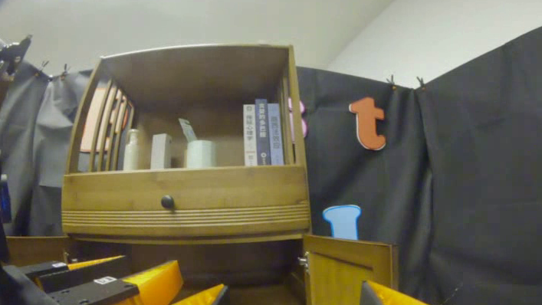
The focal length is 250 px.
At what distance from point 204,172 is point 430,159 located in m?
0.94

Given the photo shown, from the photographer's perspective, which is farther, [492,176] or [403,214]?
[403,214]

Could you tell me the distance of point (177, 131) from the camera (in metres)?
0.81

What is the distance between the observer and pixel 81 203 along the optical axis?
408 mm

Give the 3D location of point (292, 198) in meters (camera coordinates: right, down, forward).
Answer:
(0.043, 0.105, 0.479)

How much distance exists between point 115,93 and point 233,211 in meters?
0.65

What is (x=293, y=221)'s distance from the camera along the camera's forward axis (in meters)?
0.46

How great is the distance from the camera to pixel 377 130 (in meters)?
1.11

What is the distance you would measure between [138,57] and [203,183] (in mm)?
490

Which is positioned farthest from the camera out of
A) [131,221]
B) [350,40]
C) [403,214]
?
[350,40]

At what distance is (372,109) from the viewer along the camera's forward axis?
110.6 cm

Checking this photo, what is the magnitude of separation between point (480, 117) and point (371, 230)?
744mm

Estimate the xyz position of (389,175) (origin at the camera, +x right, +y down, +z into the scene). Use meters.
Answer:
(0.559, 0.113, 1.054)

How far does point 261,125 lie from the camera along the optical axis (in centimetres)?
59.1

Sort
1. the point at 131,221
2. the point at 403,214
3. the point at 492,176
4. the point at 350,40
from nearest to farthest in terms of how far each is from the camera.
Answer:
1. the point at 131,221
2. the point at 492,176
3. the point at 403,214
4. the point at 350,40

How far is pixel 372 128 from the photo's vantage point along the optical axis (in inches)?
42.85

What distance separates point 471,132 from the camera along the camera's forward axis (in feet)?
2.30

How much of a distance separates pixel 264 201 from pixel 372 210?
2.486 feet

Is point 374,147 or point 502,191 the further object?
point 374,147

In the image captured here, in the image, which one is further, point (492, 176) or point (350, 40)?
point (350, 40)

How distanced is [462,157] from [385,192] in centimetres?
42.3

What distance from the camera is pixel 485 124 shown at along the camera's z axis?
2.097 ft

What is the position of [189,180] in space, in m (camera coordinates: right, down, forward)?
(-0.162, 0.059, 0.467)
